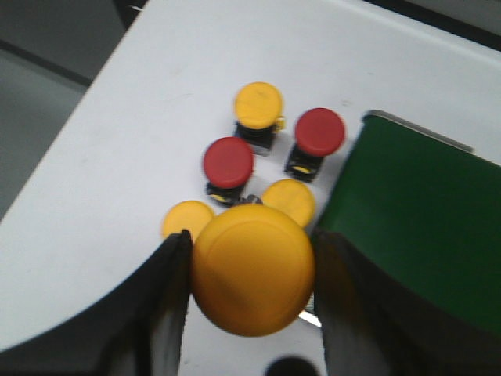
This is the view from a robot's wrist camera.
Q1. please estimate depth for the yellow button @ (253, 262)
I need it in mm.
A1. 114mm

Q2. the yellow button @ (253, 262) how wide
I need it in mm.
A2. 37mm

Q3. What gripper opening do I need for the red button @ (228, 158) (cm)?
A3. 3.6cm

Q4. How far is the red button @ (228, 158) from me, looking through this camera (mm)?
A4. 275mm

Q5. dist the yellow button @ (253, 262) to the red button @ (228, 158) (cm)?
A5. 16.6cm

